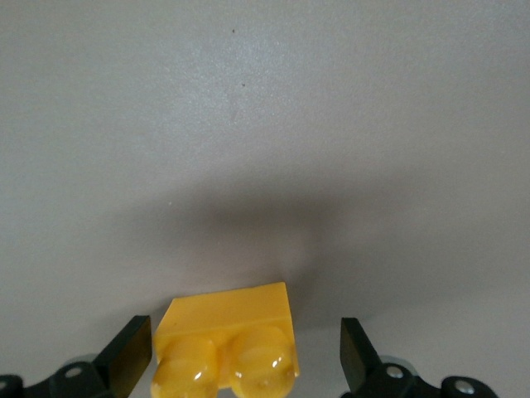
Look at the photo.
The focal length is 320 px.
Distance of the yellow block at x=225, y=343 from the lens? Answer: 0.139 m
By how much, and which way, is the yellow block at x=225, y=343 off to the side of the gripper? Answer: Left: 0.008 m
